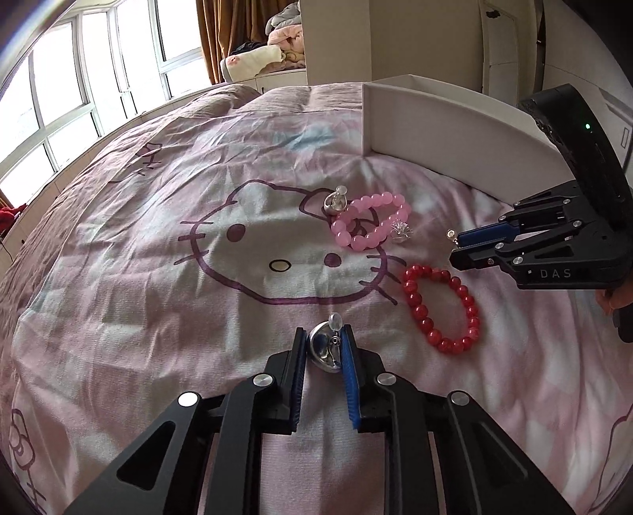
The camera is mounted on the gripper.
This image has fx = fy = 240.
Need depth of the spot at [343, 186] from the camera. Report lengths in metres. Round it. 0.20
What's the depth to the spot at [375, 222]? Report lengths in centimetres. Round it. 21
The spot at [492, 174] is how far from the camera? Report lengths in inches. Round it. 8
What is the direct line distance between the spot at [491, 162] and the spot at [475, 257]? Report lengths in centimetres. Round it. 14
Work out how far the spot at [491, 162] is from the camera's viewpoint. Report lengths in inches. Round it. 8
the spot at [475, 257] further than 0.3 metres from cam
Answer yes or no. no
